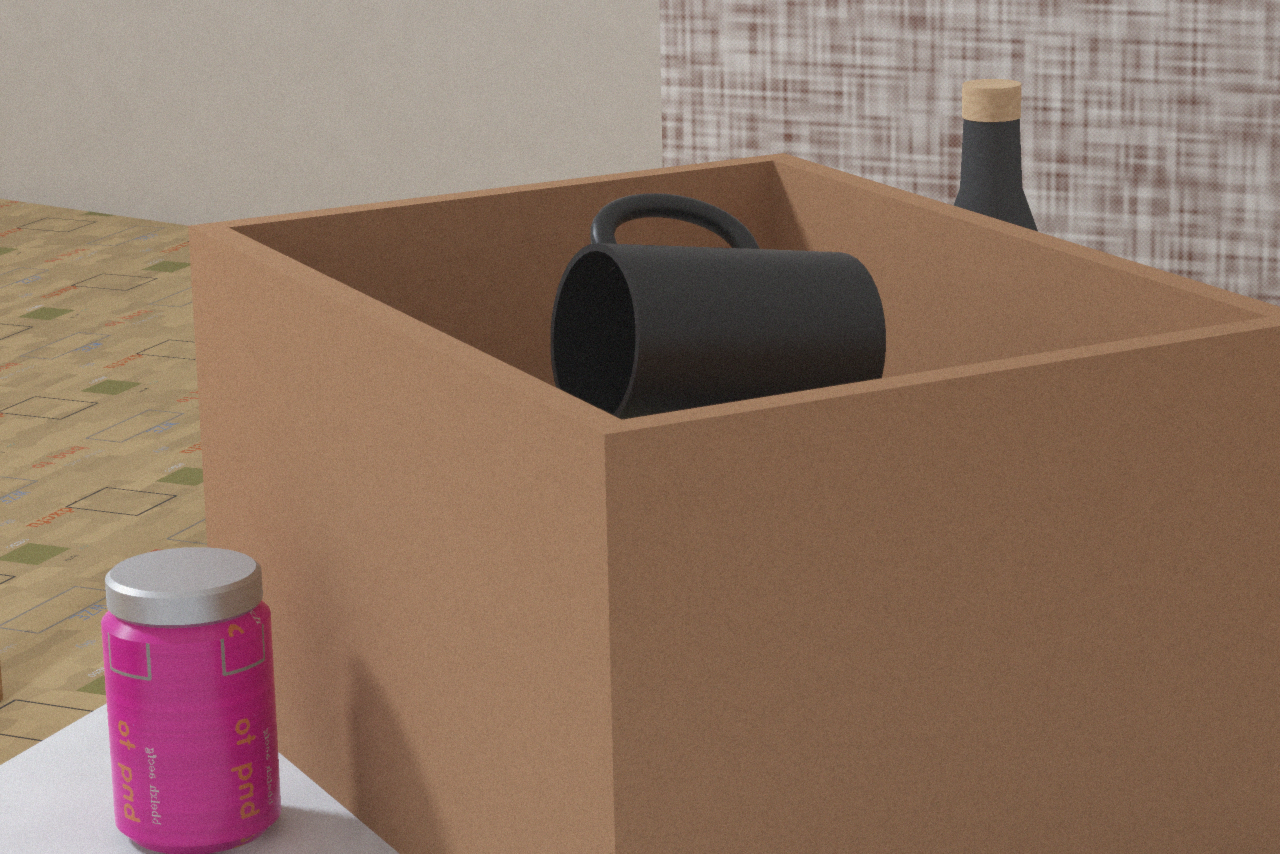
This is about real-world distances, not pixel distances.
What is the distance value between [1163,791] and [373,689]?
1.034ft

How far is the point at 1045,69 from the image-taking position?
1919 mm

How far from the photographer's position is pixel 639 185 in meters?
1.527

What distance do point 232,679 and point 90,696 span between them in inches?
92.89

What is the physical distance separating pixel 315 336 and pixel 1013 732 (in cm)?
32.6

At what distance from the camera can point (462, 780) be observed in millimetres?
1253

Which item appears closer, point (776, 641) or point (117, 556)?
point (776, 641)

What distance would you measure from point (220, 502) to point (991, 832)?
0.413 m

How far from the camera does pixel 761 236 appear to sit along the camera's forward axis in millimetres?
1564

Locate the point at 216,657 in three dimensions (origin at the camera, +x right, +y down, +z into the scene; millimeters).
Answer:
(-167, 91, 1302)

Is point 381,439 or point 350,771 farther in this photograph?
point 350,771

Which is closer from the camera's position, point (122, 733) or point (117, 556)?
point (122, 733)

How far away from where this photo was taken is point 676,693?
1137mm

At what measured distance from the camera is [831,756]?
1173 millimetres

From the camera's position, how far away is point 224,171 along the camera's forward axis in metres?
5.952

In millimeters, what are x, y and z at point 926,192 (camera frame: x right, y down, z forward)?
(171, -140, 1970)

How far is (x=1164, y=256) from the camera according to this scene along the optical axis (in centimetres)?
191.8
